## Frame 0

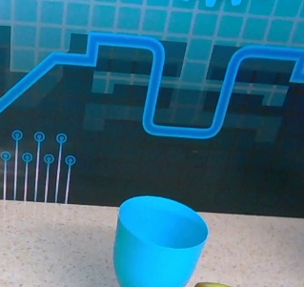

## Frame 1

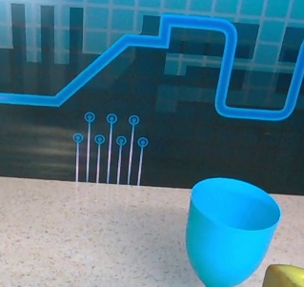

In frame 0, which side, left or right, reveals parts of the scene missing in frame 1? right
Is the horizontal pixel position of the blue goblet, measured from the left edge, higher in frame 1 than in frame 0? yes
